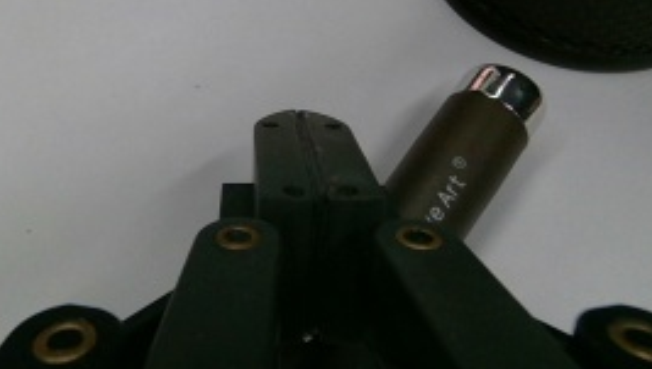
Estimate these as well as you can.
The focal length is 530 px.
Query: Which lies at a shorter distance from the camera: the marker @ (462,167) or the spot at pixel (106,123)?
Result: The marker @ (462,167) is closer to the camera.
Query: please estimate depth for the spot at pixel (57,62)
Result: Roughly 13.2 centimetres.
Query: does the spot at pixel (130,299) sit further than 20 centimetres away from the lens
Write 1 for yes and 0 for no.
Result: 0
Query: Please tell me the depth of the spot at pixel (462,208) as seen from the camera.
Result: Somewhere near 9.6 centimetres.
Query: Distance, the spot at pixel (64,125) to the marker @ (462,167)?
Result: It's about 9.4 centimetres.
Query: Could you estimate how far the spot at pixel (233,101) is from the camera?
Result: It's about 13.1 centimetres away.
